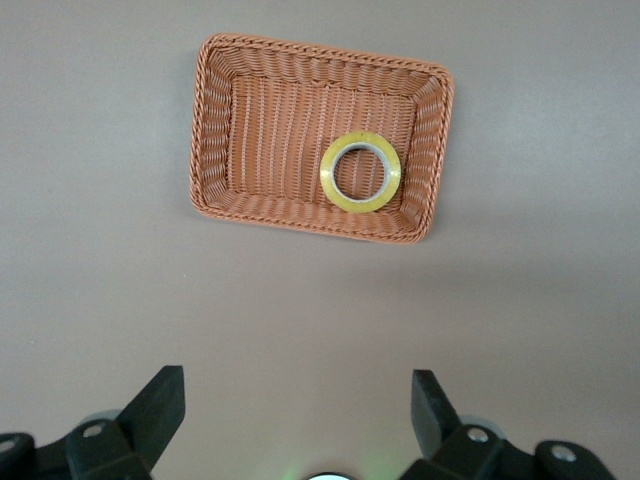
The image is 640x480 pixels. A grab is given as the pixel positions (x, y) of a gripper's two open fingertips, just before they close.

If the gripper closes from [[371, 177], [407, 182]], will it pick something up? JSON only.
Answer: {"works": true}

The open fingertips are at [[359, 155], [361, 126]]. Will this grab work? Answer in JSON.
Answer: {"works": true}

